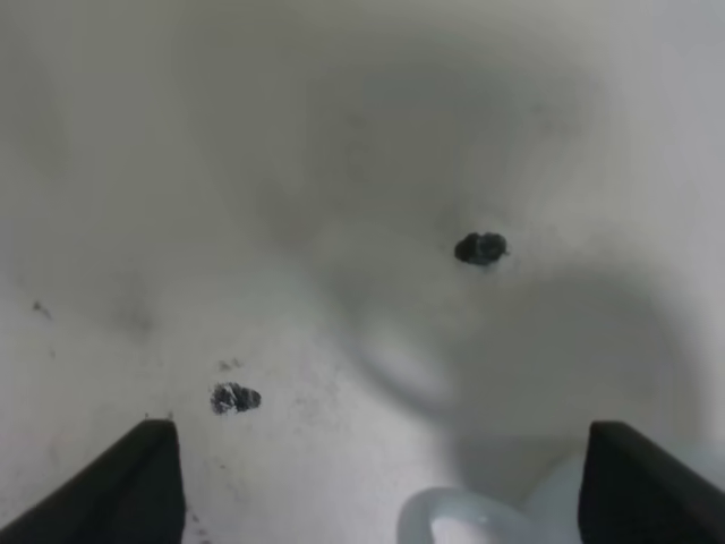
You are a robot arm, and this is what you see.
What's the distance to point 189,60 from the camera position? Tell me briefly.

About 155 millimetres.

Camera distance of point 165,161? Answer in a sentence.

That's 158 millimetres.

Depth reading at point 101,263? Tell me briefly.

Depth: 160 millimetres.

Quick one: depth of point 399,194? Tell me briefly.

Approximately 167 millimetres.

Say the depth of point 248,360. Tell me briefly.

Around 168 millimetres.

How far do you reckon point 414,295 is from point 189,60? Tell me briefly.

About 76 millimetres apart.

